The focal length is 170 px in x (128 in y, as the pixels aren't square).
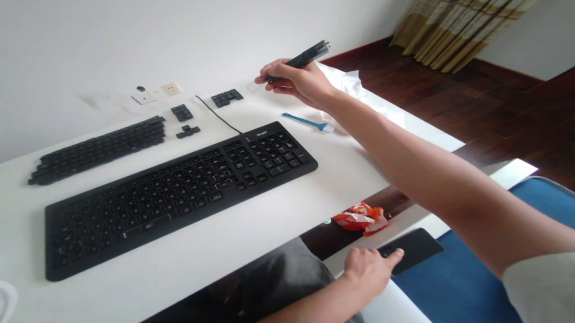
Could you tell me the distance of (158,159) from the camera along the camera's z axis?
297 mm

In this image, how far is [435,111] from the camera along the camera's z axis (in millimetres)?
1317

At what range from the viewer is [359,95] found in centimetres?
38.7

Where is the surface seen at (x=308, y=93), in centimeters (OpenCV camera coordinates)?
(3.3, -14.4, 27.5)

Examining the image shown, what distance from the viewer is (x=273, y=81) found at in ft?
1.002

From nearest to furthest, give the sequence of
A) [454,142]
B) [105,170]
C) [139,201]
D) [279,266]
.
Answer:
[139,201]
[105,170]
[454,142]
[279,266]

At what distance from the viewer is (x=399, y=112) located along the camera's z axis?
1.192 ft

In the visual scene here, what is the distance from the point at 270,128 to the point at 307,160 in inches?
4.23

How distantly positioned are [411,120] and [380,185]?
19.6cm

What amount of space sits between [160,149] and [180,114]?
11.4 centimetres

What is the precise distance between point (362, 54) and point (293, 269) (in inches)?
92.72

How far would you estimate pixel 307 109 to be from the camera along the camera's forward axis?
0.372 meters

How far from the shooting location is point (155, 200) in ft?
0.864

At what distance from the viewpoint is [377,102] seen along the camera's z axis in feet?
1.223

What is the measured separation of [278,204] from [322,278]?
0.284 meters

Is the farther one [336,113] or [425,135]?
[425,135]

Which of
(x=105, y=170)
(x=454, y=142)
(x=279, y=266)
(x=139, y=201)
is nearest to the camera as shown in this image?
(x=139, y=201)

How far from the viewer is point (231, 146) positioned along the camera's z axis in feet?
1.010

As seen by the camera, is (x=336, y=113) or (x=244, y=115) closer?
(x=336, y=113)

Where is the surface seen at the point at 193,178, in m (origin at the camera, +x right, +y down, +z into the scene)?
(-0.159, 0.036, 0.280)

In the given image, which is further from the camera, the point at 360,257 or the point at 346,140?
the point at 360,257

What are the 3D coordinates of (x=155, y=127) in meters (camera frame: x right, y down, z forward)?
(-0.281, -0.096, 0.344)

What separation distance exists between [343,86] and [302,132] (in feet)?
0.641
